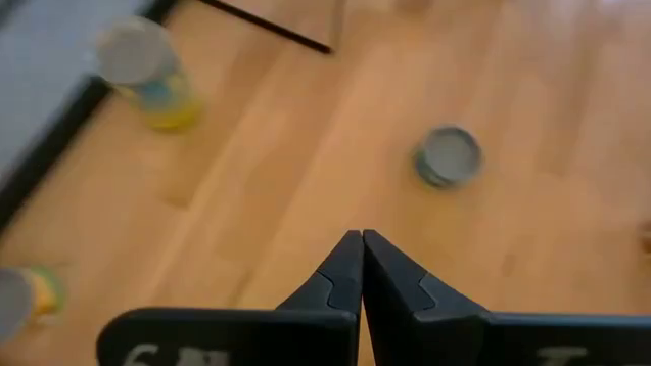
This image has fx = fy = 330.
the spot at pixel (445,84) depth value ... 41.5 centimetres.
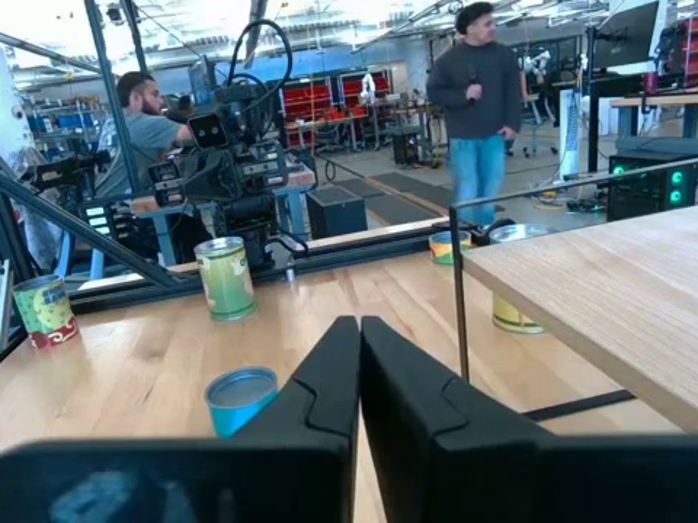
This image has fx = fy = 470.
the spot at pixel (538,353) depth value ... 45.8 centimetres.
